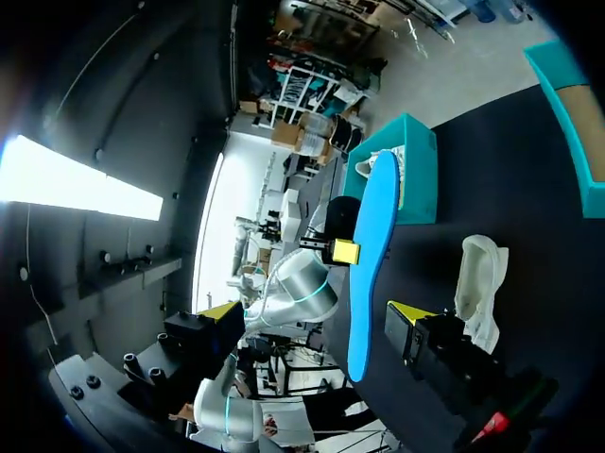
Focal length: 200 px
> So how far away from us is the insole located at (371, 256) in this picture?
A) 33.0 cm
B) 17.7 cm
B
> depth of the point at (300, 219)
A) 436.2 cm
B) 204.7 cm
B
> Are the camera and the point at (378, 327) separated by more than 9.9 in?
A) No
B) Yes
B
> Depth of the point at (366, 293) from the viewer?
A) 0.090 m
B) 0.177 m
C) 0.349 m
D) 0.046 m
B
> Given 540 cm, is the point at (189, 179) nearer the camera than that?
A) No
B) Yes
B
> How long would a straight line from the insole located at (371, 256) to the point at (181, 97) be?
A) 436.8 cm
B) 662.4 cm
A
